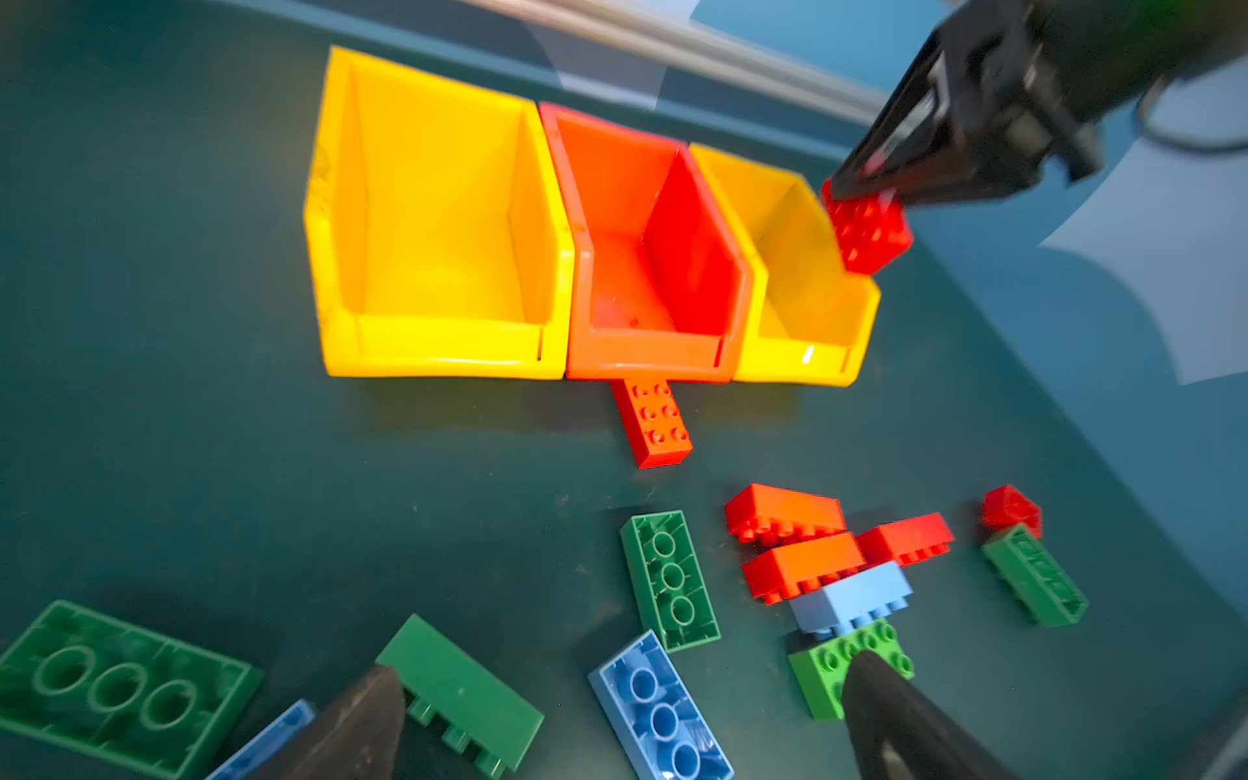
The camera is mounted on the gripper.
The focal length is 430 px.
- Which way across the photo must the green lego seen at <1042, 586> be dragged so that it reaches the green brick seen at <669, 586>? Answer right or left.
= left
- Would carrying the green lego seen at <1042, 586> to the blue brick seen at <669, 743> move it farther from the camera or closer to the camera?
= closer
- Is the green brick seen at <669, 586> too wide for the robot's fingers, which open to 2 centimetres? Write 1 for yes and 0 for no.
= 1
